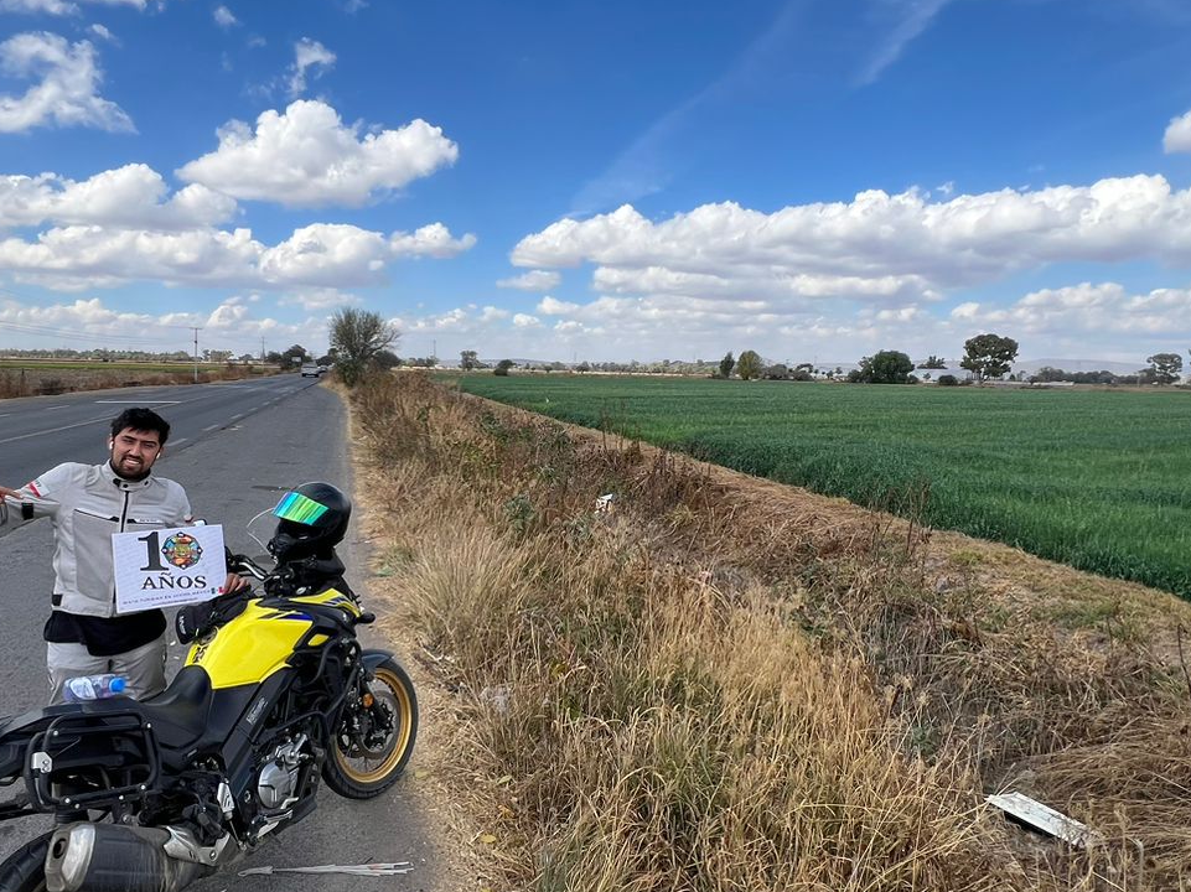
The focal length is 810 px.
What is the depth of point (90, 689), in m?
2.277
